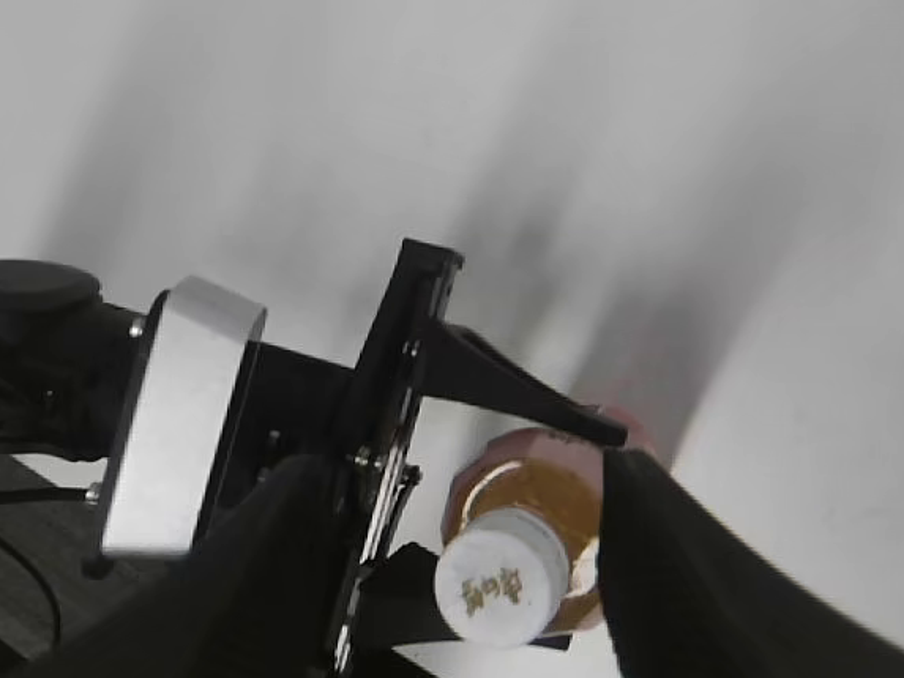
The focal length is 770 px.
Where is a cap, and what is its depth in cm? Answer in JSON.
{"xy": [504, 571], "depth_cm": 18.4}
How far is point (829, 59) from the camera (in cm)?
35.6
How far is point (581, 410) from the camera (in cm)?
25.9
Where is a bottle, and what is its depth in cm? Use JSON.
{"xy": [521, 519], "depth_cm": 19.4}
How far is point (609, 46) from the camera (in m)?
0.388
